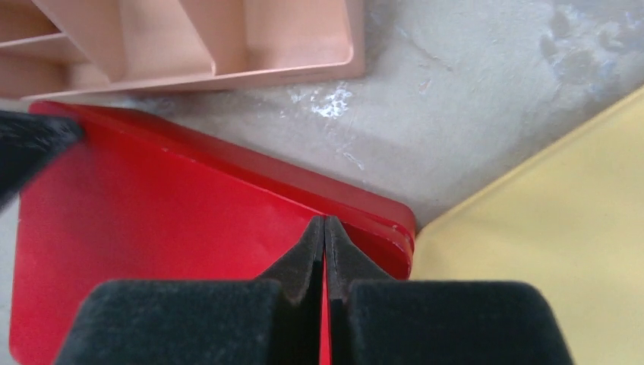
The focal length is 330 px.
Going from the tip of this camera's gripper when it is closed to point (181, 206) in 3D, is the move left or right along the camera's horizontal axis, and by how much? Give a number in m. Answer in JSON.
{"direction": "left", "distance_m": 0.079}

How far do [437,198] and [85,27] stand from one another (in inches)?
9.42

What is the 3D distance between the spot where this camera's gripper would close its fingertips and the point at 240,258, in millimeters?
56

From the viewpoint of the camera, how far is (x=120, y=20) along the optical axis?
216 millimetres

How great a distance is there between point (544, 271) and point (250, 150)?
8.05 inches

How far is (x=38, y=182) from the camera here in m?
0.208

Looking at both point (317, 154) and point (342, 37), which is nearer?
point (342, 37)

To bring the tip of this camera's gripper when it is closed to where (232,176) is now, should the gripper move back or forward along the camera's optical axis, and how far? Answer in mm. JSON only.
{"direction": "forward", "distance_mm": 20}

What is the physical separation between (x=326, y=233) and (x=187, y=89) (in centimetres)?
16.3

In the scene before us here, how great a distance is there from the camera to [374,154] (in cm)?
21.6

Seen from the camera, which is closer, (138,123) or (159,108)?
(138,123)

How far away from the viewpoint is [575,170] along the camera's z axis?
18.6 centimetres

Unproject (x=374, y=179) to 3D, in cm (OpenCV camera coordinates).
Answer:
(3.0, -0.6, 21.9)

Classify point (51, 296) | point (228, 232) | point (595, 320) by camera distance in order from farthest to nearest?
point (51, 296)
point (595, 320)
point (228, 232)

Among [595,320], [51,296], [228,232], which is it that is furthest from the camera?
[51,296]

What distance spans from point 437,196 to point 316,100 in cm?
10.1

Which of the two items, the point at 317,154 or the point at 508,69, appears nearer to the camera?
the point at 508,69

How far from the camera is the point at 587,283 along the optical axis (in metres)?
0.194

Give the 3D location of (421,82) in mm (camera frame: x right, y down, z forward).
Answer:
(57, -65, 202)

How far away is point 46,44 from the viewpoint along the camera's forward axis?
0.668 ft

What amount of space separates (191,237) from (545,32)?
227mm

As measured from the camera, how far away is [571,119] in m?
0.184

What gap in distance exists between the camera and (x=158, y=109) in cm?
25.3

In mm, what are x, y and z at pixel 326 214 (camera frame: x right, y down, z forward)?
(-1, 12, 158)

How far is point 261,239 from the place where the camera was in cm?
16.9

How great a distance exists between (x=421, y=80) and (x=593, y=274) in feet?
0.504

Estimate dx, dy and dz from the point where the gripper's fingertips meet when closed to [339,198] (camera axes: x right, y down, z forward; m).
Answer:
(0.008, -0.009, 0.029)
